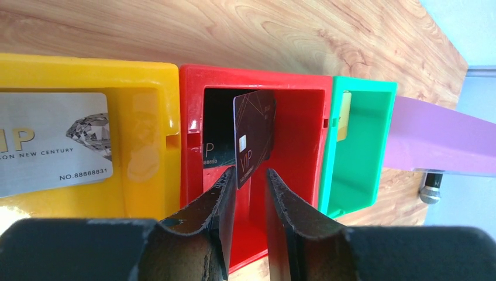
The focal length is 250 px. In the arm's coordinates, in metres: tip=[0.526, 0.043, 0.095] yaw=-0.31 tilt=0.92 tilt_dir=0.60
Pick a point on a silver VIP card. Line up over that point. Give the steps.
Silver VIP card: pixel (55, 149)
Where the gripper would land: (211, 156)
Error right in the picture ≈ -0.088 m
Error up in the picture ≈ 0.014 m
Picture right, in the arm's axes = (cos(yaw), sin(yaw)) = (cos(-0.31), sin(-0.31)) = (0.952, -0.305)
Picture up, in the arm's axes = (-sin(yaw), cos(yaw)) = (0.305, 0.952)
Move = error right × picture right + error up × picture up = -0.088 × (0.952, -0.305) + 0.014 × (0.305, 0.952) = (-0.080, 0.040) m
Target = tip + move = (0.526, 0.043) + (-0.080, 0.040) = (0.446, 0.083) m
Distance to move = √((-0.080)² + 0.040²) = 0.089 m
Already lined up (within 0.02 m)? 0.089 ≥ 0.02, so no
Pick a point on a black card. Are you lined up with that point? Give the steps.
Black card: pixel (254, 103)
Where the gripper would land: (211, 156)
Error right in the picture ≈ 0.022 m
Error up in the picture ≈ 0.039 m
Picture right, in the arm's axes = (cos(yaw), sin(yaw)) = (cos(-0.31), sin(-0.31)) = (0.952, -0.305)
Picture up, in the arm's axes = (-sin(yaw), cos(yaw)) = (0.305, 0.952)
Move = error right × picture right + error up × picture up = 0.022 × (0.952, -0.305) + 0.039 × (0.305, 0.952) = (0.033, 0.030) m
Target = tip + move = (0.526, 0.043) + (0.033, 0.030) = (0.559, 0.073) m
Distance to move = √(0.033² + 0.030²) = 0.045 m
Lined up (within 0.02 m)? 0.045 ≥ 0.02, so no
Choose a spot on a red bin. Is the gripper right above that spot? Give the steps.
Red bin: pixel (298, 151)
Where the gripper would land: (211, 156)
Error right in the picture ≈ 0.068 m
Error up in the picture ≈ -0.002 m
Picture right, in the arm's axes = (cos(yaw), sin(yaw)) = (cos(-0.31), sin(-0.31)) = (0.952, -0.305)
Picture up, in the arm's axes = (-sin(yaw), cos(yaw)) = (0.305, 0.952)
Move = error right × picture right + error up × picture up = 0.068 × (0.952, -0.305) + (-0.002) × (0.305, 0.952) = (0.064, -0.023) m
Target = tip + move = (0.526, 0.043) + (0.064, -0.023) = (0.590, 0.020) m
Distance to move = √(0.064² + (-0.023)²) = 0.068 m
Lined up (within 0.02 m)? 0.068 ≥ 0.02, so no
